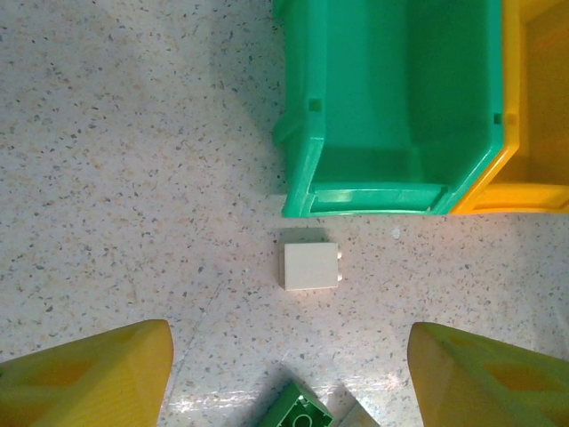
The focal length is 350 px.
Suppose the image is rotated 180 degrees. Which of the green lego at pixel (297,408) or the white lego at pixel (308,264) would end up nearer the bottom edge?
the white lego
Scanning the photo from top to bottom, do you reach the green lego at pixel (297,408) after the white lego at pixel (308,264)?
yes
